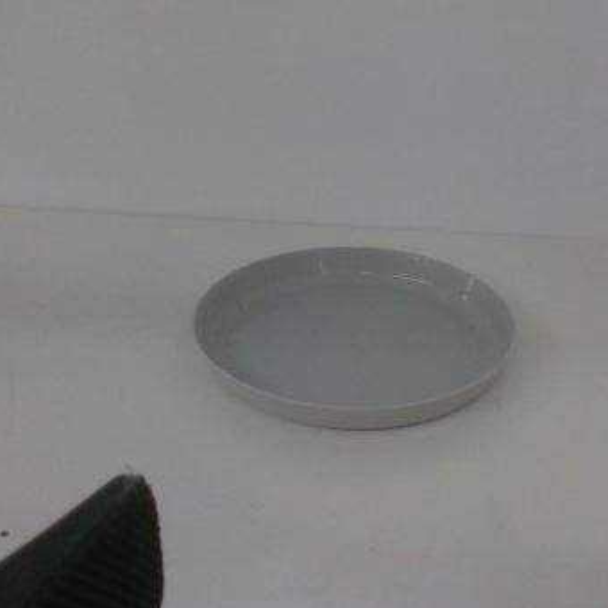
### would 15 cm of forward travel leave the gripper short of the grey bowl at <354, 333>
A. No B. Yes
B

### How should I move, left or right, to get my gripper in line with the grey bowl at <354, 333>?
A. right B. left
B

